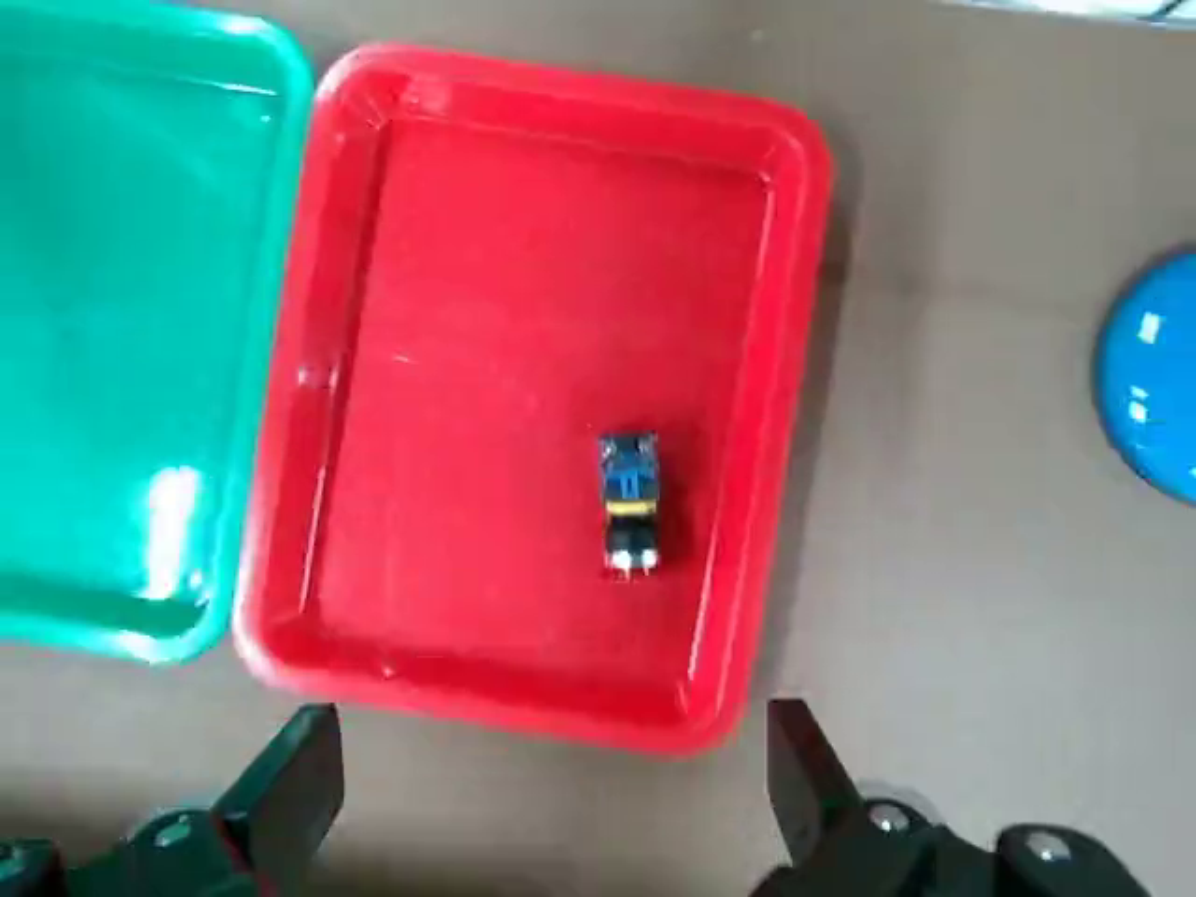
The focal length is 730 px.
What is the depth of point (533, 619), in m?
0.391
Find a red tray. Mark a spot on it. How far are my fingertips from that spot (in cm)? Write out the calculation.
Where the fingertips would meet: at (560, 705), depth ≈ 15.6 cm
Red tray: at (546, 260), depth ≈ 39.0 cm
Ahead = object depth − fingertip depth = 39.0 − 15.6 = 23.4 cm
Right of the fingertips ≈ -2.0 cm
Down from the fingertips ≈ -15.8 cm
Total distance = √(ahead² + right² + down²) = √(23.4² + (-2.0)² + (-15.8)²) = 28.3 cm
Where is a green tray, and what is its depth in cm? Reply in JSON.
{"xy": [156, 120], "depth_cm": 39.3}
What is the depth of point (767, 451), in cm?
36.1
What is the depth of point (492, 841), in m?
0.396
